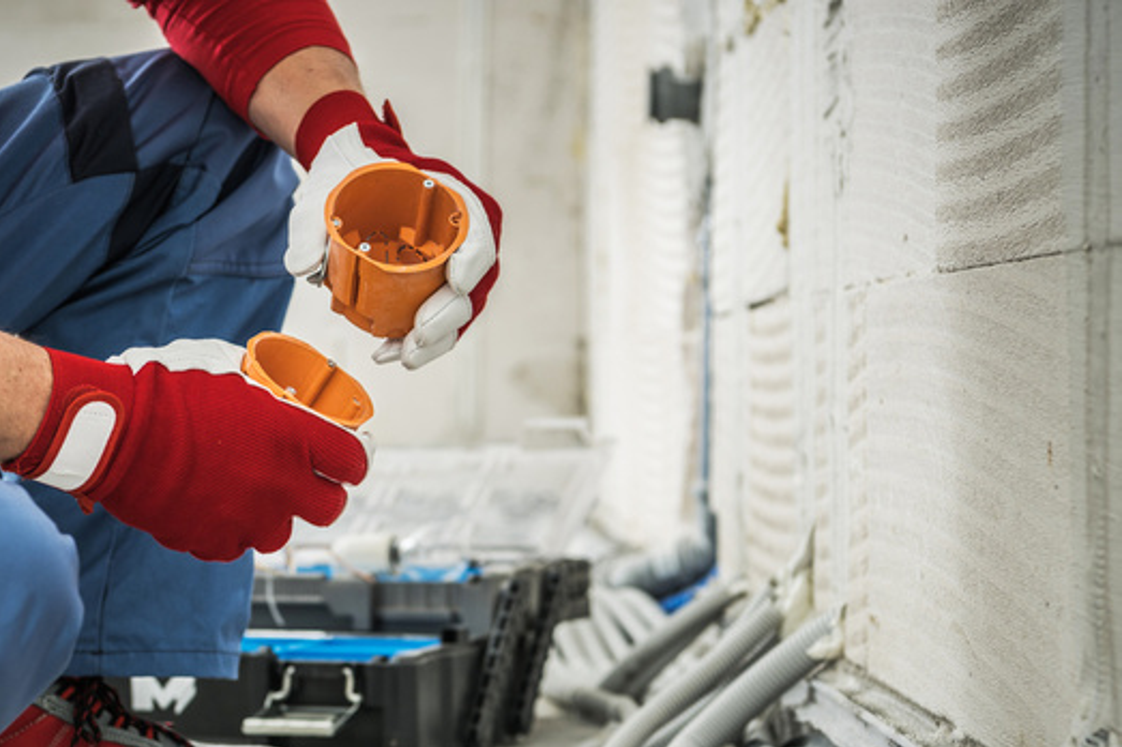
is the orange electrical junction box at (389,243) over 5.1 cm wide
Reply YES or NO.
YES

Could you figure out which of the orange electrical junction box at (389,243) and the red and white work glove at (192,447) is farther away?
The orange electrical junction box

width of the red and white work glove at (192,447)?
10.4 cm

